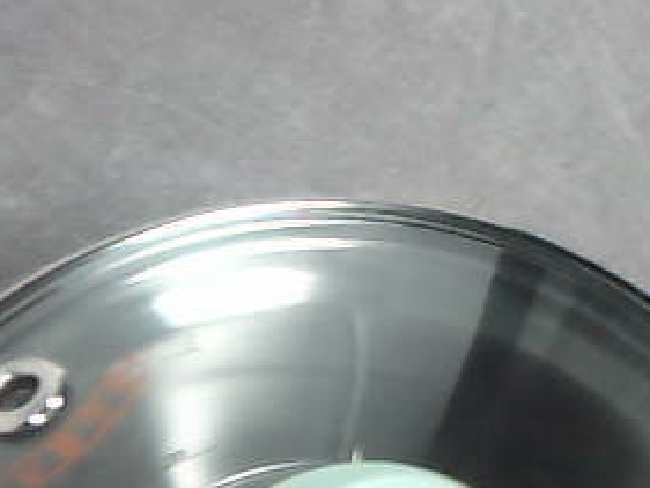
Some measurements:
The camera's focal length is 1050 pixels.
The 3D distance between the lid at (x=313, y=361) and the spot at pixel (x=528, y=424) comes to 41 mm.
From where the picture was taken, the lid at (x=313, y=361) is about 191 mm away.
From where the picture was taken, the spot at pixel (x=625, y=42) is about 416 mm away.
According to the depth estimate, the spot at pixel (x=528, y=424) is 186 mm from the camera.
